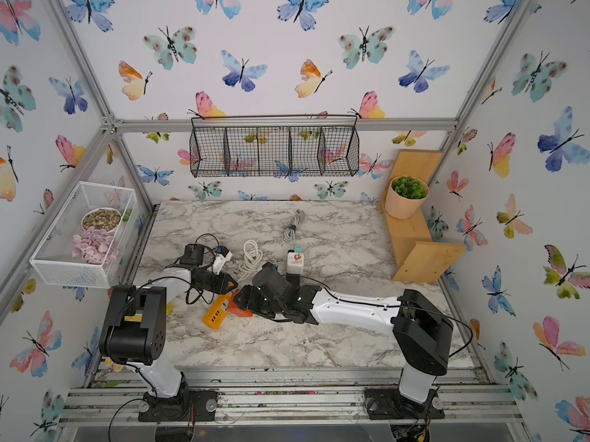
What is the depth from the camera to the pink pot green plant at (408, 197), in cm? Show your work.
Real size ≈ 16.6 cm
Edges: (408, 175), (408, 219)
Apparent size = 219 − 175 = 44 px
Focal length ≈ 280 px
Depth = focal length × real size ÷ apparent size = 280 × 16.6 ÷ 44 = 105.6 cm
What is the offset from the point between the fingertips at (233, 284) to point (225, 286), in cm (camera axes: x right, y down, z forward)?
-1.6, -1.0, -8.0
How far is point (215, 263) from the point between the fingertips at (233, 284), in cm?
12.7
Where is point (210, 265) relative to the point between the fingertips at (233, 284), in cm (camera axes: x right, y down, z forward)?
-6.0, -7.6, -10.5
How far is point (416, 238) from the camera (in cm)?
102.7
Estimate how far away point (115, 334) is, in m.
0.475
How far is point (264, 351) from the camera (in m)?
0.848
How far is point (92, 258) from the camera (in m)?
0.627
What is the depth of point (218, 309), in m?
0.874
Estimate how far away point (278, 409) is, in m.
0.749
